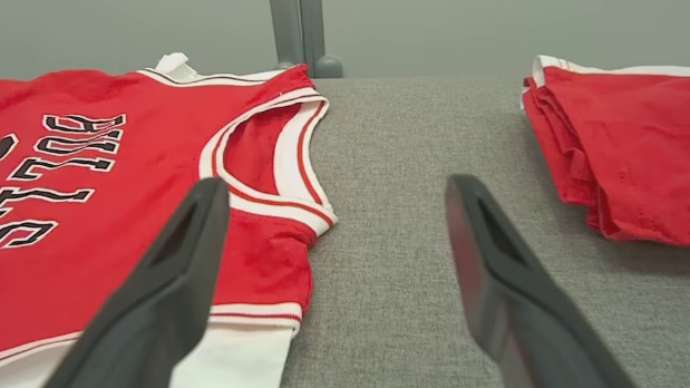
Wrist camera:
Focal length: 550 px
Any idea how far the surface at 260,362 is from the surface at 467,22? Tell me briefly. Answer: From the surface at 260,362 to the surface at 467,22 it is 24.4 inches.
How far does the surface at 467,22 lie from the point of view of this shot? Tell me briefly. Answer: Looking through the camera, the surface at 467,22 is about 28.8 inches away.
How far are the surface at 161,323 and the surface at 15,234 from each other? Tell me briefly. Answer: Measured point to point, the surface at 161,323 and the surface at 15,234 are 10.4 inches apart.
